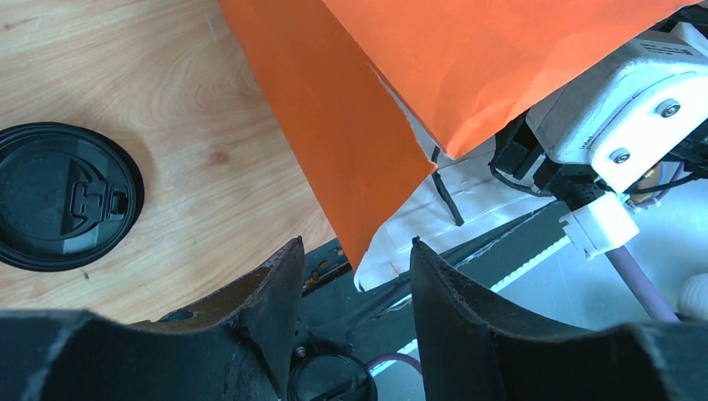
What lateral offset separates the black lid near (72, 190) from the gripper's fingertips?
left: 0.189 metres
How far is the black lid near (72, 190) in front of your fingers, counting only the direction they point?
0.074 metres
